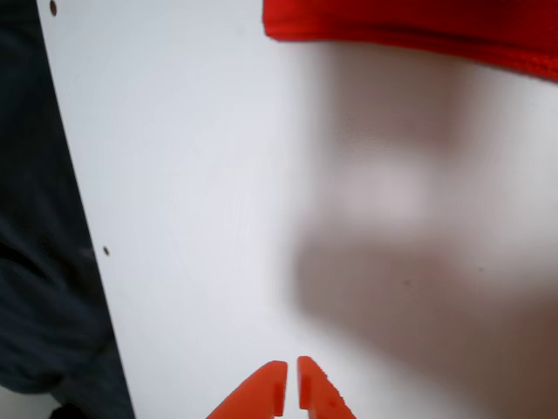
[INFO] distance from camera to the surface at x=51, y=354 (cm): 43.6
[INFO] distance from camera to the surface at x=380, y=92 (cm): 8.9
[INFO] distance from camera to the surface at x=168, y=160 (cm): 15.1
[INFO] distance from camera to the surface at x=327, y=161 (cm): 10.5
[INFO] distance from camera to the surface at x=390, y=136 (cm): 9.1
